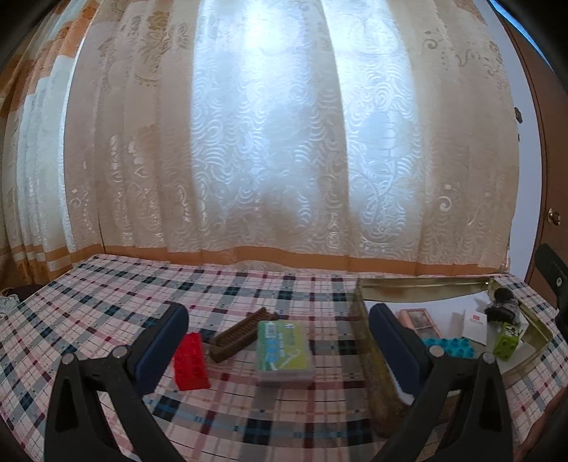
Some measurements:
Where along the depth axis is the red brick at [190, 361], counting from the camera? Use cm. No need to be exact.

Depth: 17 centimeters.

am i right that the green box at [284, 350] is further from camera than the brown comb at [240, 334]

No

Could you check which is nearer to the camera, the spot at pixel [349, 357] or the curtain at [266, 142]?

I'd say the spot at pixel [349, 357].

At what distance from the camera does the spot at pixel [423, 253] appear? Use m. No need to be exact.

0.37 meters from the camera.

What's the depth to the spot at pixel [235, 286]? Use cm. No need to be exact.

Estimated at 35 centimeters.

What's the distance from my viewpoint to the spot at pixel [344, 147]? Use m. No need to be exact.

0.31 meters or so.

